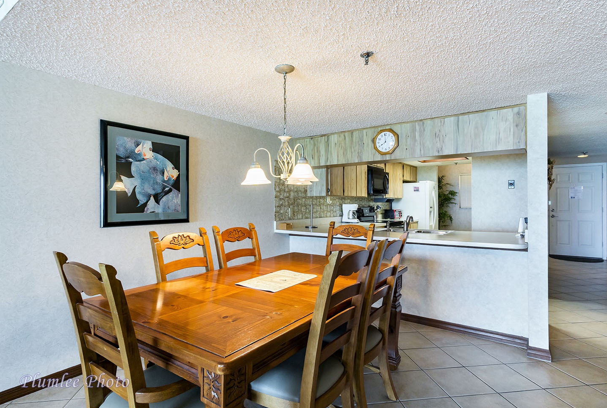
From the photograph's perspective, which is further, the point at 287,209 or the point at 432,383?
the point at 287,209

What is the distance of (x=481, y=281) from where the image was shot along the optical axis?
2.89m

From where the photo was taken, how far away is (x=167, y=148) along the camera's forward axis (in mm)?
2821

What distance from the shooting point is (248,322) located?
4.09 feet

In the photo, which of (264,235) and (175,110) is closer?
(175,110)

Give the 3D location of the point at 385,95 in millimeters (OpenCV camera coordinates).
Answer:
(652, -863, 2555)

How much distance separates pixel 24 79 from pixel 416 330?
11.8ft

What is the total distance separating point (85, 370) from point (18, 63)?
1.93 m

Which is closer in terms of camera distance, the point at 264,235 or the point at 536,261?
the point at 536,261

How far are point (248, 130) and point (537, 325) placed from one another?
10.6ft

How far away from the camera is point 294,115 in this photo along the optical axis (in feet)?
10.4

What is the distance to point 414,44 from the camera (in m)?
1.74

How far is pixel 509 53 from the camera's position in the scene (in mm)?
1834

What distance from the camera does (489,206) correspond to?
4268mm

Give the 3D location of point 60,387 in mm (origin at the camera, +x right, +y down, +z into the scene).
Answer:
(-1620, 1223, 2142)

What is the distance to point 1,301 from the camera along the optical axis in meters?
1.98

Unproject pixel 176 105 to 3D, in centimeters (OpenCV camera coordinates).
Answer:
(-112, -87, 283)

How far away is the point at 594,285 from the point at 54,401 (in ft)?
20.2

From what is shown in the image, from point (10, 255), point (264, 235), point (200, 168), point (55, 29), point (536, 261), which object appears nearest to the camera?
point (55, 29)

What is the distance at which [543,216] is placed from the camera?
2.46 m

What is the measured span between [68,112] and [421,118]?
9.70 feet

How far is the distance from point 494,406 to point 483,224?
290 cm

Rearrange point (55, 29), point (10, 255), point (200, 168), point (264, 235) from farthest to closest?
point (264, 235) → point (200, 168) → point (10, 255) → point (55, 29)
